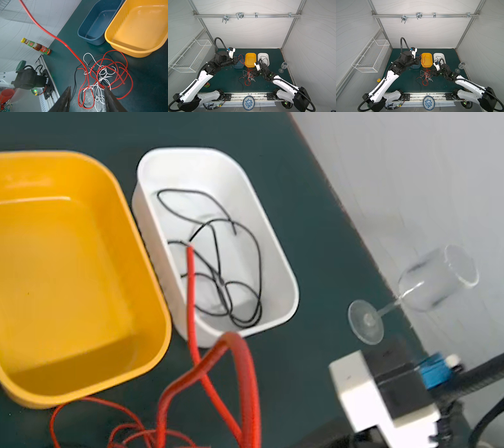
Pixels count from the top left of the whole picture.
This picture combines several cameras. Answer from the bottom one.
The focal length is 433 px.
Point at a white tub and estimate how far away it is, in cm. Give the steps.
Position in the image: (281, 287)
Edges: (177, 147), (248, 336)
Span in pixels = sqrt((248 - 177)^2 + (336 - 147)^2) = 202 px
True span ≈ 24.8 cm
Depth = focal length * true span / span in pixels = 433 * 24.8 / 202 = 53.2 cm
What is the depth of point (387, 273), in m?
0.815
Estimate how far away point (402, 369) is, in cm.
23.4
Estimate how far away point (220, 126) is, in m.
0.736
